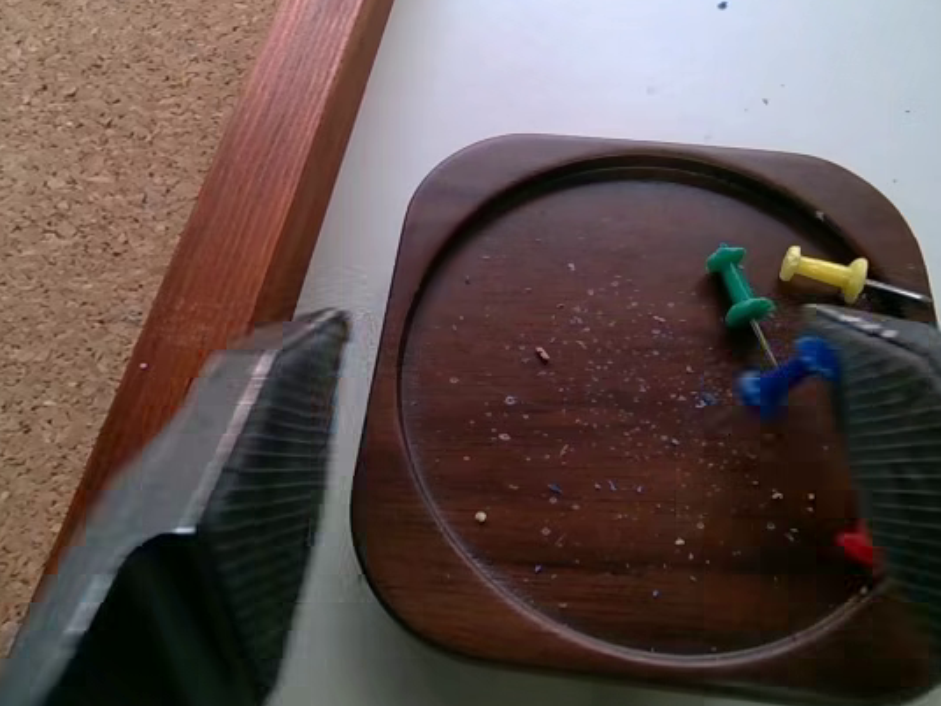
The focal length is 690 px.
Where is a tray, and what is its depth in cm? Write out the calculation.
Position in the image: (445, 401)
Endpoints: (636, 681), (676, 147)
Size in the image = √((676 − 636)² + (681 − 147)²) = 535 px
Physical size ≈ 8.7 cm
Depth = focal length × physical size / size in the image = 690 × 8.7 / 535 = 11.2 cm
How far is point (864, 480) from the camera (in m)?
0.084
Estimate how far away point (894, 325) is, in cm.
8.3
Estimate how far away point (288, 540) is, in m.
0.072
